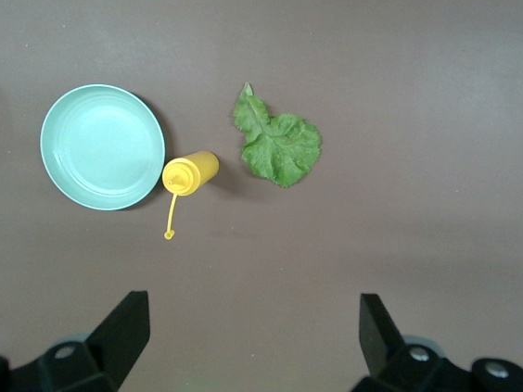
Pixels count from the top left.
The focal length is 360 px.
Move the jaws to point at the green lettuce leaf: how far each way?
The gripper is lined up with the green lettuce leaf once it moves 16 mm to the right and 51 mm up.
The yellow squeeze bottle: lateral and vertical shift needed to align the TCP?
Lining the jaws up with the yellow squeeze bottle requires a translation of 103 mm to the left and 25 mm up.
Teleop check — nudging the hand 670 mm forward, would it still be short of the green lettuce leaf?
no
